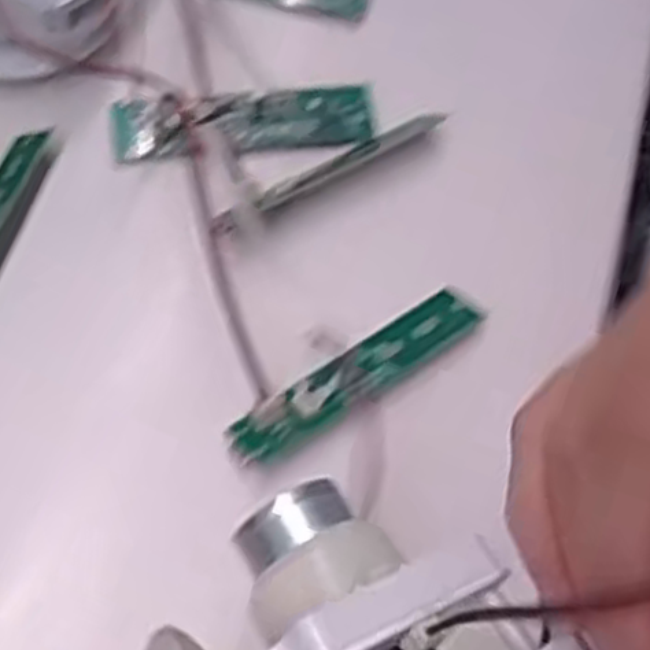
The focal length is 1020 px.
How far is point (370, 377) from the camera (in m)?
0.289
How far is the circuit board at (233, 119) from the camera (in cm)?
33.5
